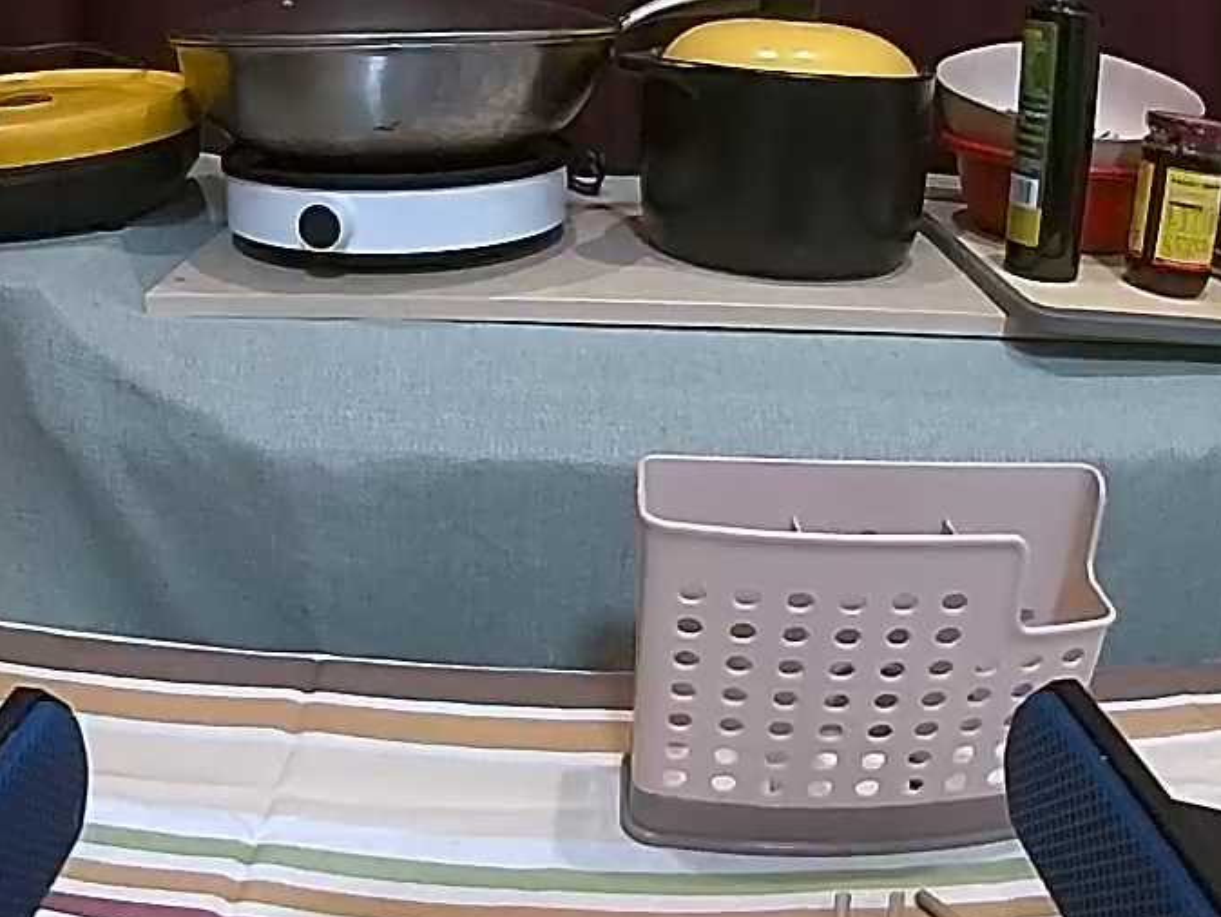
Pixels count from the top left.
how wide is the black pot located at <774, 176>, more than 2.5 in?
Answer: yes
longest dimension the black pot located at <774, 176>
Roughly is fine.
Answer: It measures roughly 8 in.
Pick the nearer of the basket located at <843, 626> and the yellow lid located at <774, 46>.
Answer: The basket, I think.
Report the depth value at the black pot located at <774, 176>. Roughly is fine.
Answer: I'd say 29 in.
